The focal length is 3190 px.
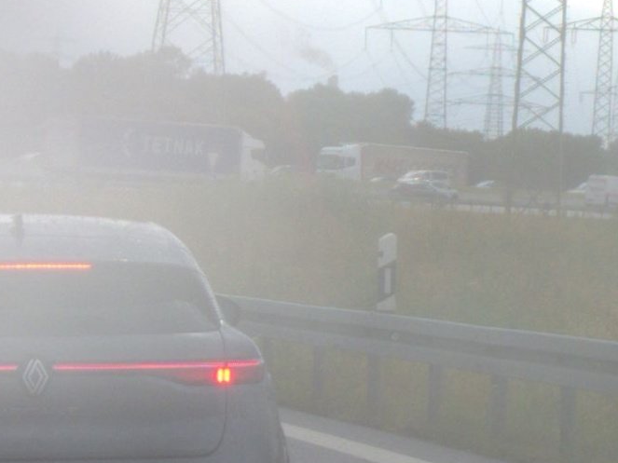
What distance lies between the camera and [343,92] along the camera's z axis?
76.6 ft

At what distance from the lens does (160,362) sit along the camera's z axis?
9.58 meters

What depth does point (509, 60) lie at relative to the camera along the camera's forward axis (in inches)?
910

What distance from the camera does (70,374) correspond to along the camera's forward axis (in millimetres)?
9552

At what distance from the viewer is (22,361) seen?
9547 mm
